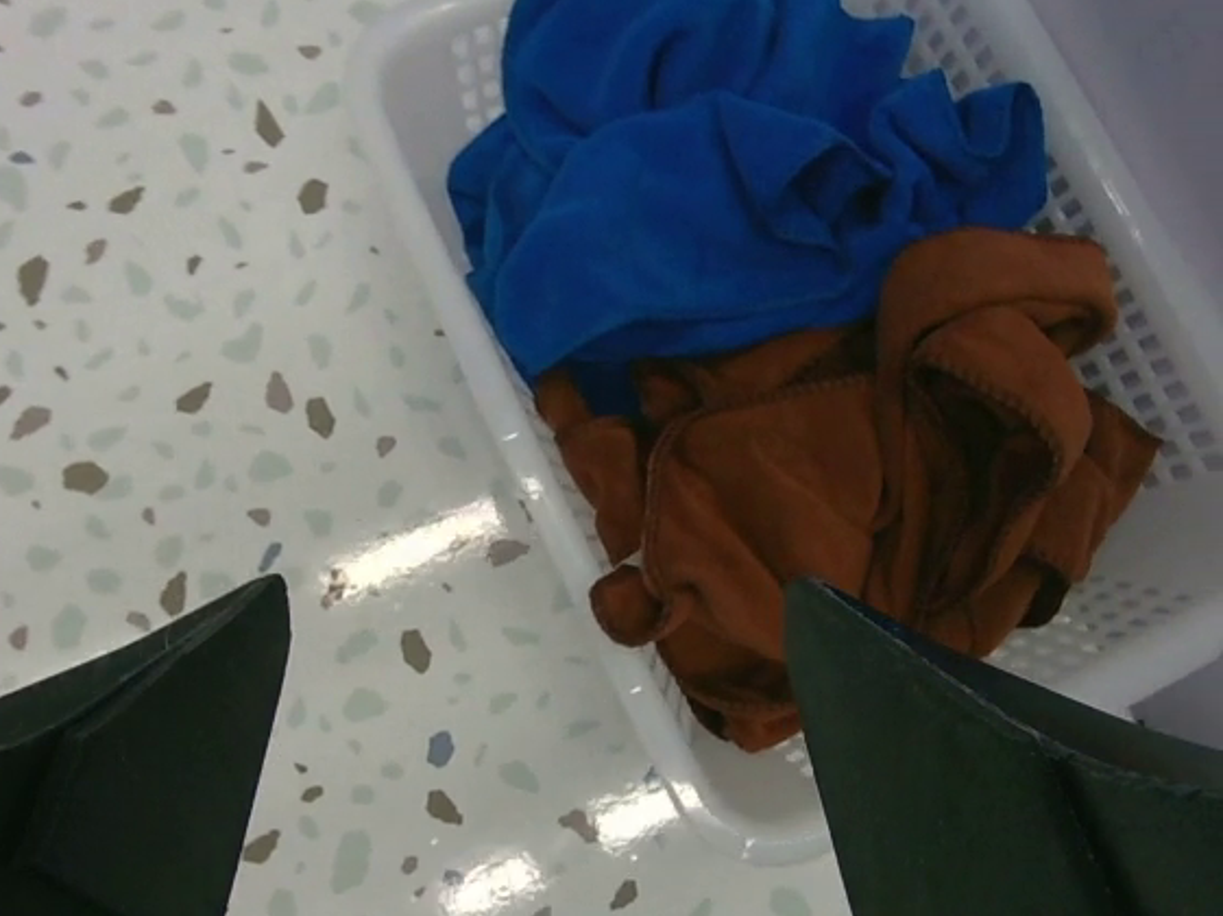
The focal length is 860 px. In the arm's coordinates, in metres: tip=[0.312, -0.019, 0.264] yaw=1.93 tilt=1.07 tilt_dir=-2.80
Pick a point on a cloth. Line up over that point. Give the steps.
Cloth: pixel (921, 456)
Going straight down, the gripper lands at: (526, 643)
Error right in the picture ≈ 0.150 m
Error up in the picture ≈ 0.067 m
Picture right, in the arm's axes = (cos(yaw), sin(yaw)) = (cos(1.93), sin(1.93)) = (-0.352, 0.936)
Picture up, in the arm's axes = (-sin(yaw), cos(yaw)) = (-0.936, -0.352)
Move = error right × picture right + error up × picture up = 0.150 × (-0.352, 0.936) + 0.067 × (-0.936, -0.352) = (-0.116, 0.117) m
New position = tip + move = (0.312, -0.019) + (-0.116, 0.117) = (0.196, 0.098) m
Distance to move = √((-0.116)² + 0.117²) = 0.165 m
Lined up to begin with (within 0.02 m)? 0.165 ≥ 0.02, so no
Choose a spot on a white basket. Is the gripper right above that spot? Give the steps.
White basket: pixel (1143, 624)
Going straight down, the gripper lands at: (526, 643)
Error right in the picture ≈ 0.231 m
Error up in the picture ≈ 0.004 m
Picture right, in the arm's axes = (cos(yaw), sin(yaw)) = (cos(1.93), sin(1.93)) = (-0.352, 0.936)
Picture up, in the arm's axes = (-sin(yaw), cos(yaw)) = (-0.936, -0.352)
Move = error right × picture right + error up × picture up = 0.231 × (-0.352, 0.936) + 0.004 × (-0.936, -0.352) = (-0.085, 0.215) m
New position = tip + move = (0.312, -0.019) + (-0.085, 0.215) = (0.227, 0.196) m
Distance to move = √((-0.085)² + 0.215²) = 0.231 m
Lined up (within 0.02 m)? 0.231 ≥ 0.02, so no
